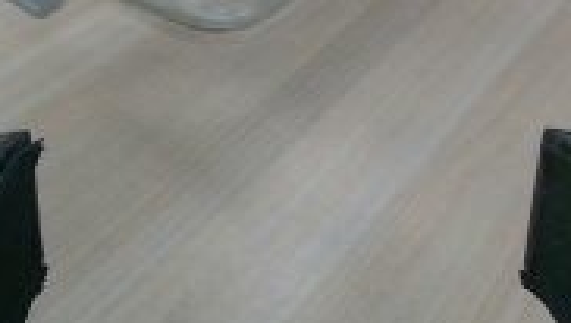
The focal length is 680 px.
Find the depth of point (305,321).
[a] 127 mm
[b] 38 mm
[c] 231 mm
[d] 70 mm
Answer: [a]
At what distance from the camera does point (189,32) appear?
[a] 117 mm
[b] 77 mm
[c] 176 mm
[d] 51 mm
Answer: [c]
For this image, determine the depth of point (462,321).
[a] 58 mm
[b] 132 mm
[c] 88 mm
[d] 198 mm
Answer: [b]
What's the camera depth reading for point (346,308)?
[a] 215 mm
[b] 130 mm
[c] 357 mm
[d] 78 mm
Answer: [b]
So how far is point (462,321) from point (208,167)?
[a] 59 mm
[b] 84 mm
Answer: [a]
